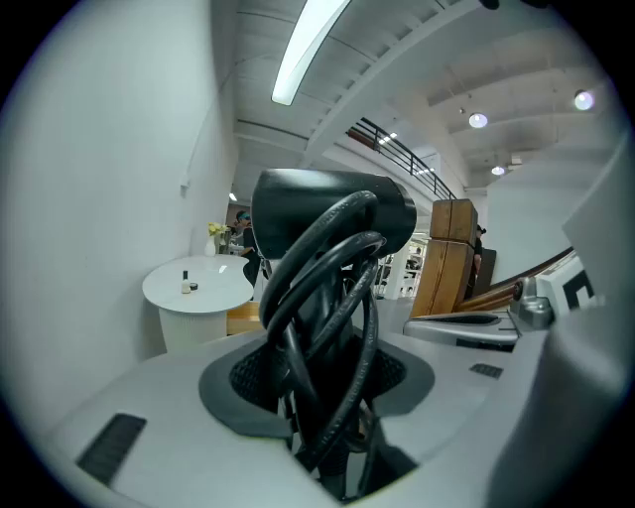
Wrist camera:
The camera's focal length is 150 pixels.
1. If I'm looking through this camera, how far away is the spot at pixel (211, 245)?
1.20 m
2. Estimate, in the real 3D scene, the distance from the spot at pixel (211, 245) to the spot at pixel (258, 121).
1.85 m
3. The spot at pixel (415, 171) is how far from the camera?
3.22 m
